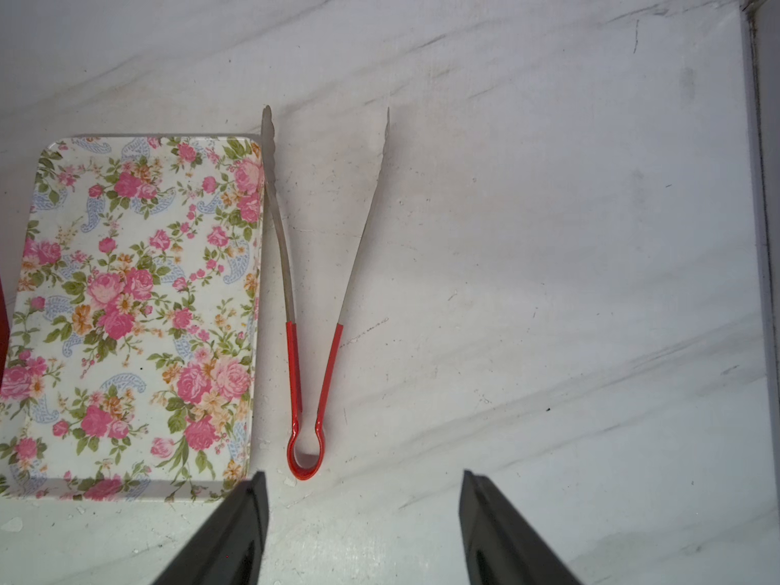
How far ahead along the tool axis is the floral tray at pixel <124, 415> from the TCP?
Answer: Around 16.2 centimetres forward.
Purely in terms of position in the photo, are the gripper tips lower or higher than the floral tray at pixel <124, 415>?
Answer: In the photo, the gripper tips appear lower than the floral tray at pixel <124, 415>.
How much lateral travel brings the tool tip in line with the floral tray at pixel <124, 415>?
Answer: 20.6 centimetres to the left, more or less.
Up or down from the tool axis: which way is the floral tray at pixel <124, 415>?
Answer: You'd move down.
